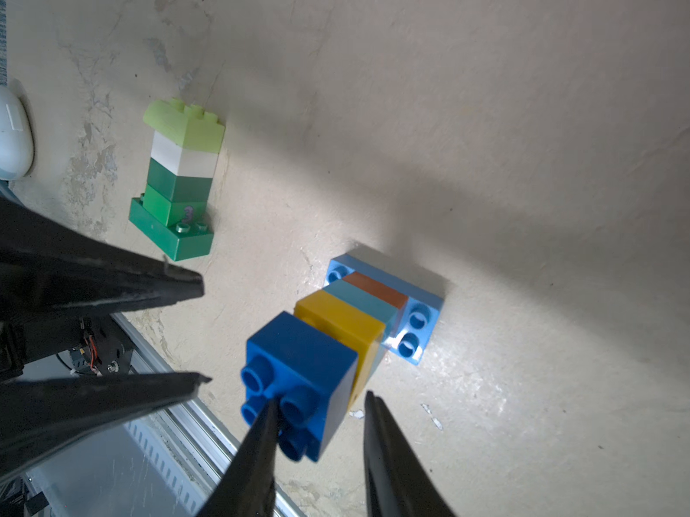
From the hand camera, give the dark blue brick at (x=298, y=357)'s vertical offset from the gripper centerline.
Looks like 0.9 inches up.
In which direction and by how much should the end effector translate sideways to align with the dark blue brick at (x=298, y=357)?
Looks like 0.3 inches to the left.
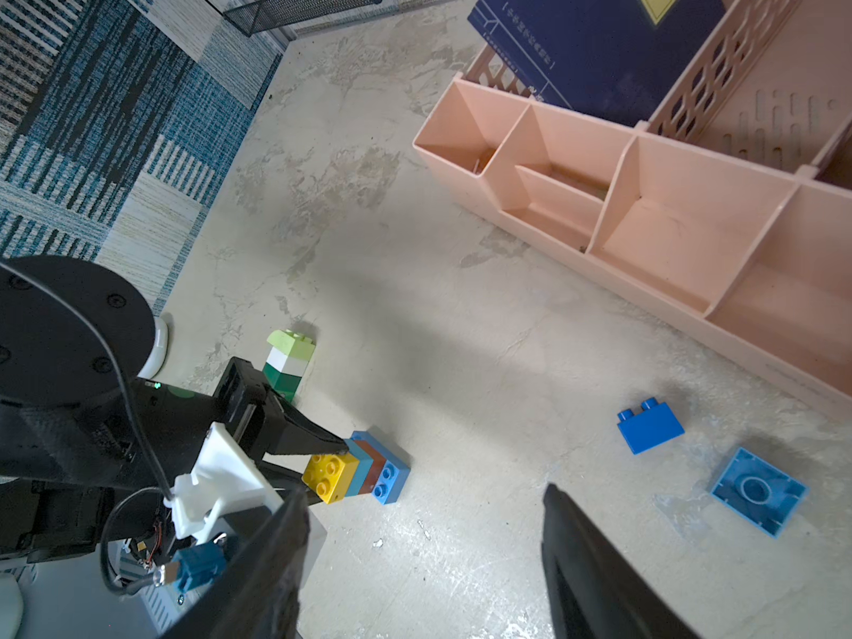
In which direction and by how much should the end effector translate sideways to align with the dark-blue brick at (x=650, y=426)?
Looks like 5.5 inches to the right.
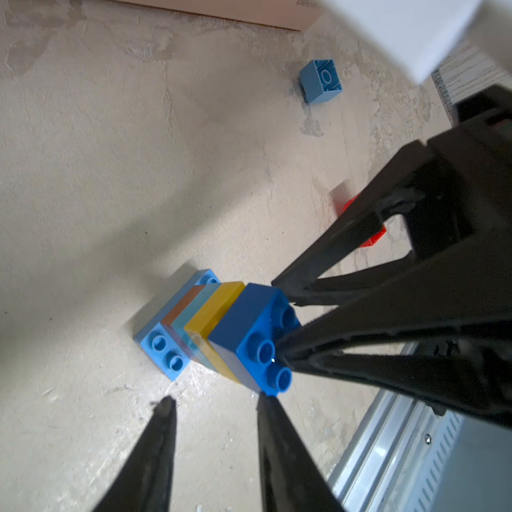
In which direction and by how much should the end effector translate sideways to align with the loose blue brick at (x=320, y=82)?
Looks like 3.7 inches to the right.
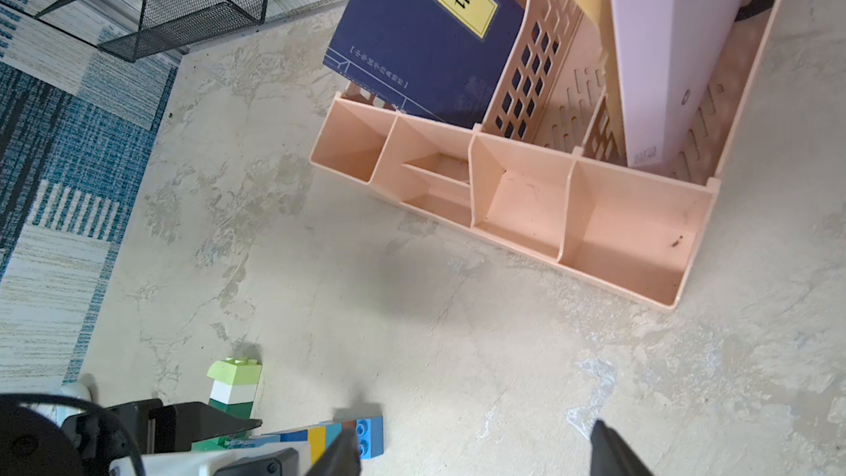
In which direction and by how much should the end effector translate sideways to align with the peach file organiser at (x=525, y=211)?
Looks like 1.6 inches to the right.
